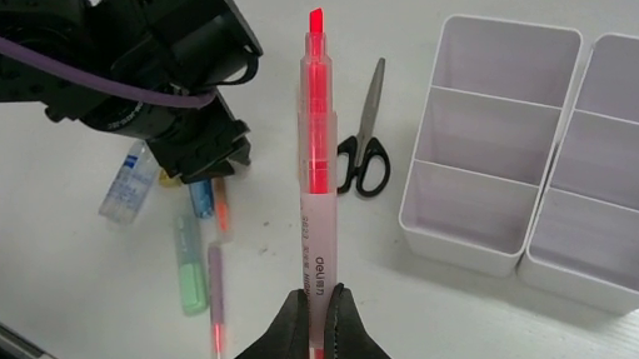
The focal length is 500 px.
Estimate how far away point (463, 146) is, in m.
0.418
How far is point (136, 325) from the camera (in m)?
0.475
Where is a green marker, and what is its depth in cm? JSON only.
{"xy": [186, 227], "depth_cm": 48.7}
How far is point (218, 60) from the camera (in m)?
0.308
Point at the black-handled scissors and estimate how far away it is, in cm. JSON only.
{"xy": [362, 148], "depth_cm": 48.0}
